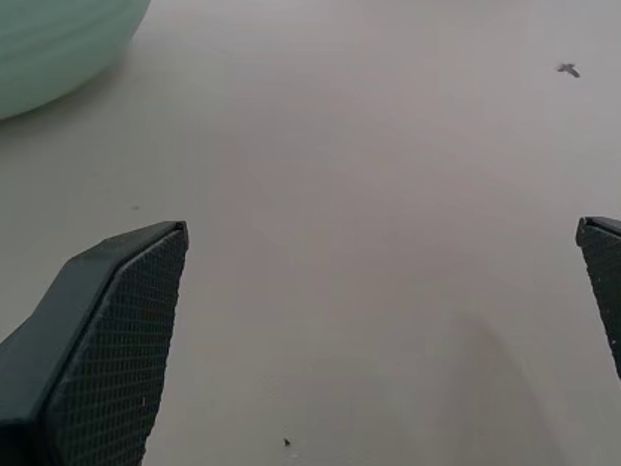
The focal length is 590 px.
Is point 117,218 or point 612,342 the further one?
point 117,218

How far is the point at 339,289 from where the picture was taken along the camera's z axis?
134 millimetres

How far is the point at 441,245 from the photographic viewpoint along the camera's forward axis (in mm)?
143

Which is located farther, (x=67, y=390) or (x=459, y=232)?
(x=459, y=232)

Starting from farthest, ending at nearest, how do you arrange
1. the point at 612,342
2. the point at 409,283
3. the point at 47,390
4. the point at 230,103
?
the point at 230,103 → the point at 409,283 → the point at 612,342 → the point at 47,390

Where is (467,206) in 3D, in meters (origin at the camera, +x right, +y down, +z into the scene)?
(0.041, -0.007, 0.153)

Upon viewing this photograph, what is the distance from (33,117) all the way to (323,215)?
9.9cm

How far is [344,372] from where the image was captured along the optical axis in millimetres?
119

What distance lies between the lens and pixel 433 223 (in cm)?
14.9

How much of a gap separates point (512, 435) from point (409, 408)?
1.9 centimetres

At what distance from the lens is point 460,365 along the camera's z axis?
0.121 meters

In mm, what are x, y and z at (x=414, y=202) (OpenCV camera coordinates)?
(27, -8, 155)

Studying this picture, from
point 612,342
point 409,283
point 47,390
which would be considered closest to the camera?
point 47,390

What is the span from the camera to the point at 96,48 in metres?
0.175

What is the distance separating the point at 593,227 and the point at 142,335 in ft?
0.241

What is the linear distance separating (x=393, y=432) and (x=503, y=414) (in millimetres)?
21

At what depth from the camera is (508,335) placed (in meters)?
0.124

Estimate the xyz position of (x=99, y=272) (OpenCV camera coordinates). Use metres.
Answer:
(-0.027, 0.005, 0.076)

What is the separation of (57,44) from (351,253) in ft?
0.329

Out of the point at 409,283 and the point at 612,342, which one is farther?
the point at 409,283

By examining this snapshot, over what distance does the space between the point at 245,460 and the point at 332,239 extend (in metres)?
0.059

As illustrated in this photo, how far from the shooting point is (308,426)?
110 mm

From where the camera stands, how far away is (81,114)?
0.184 meters
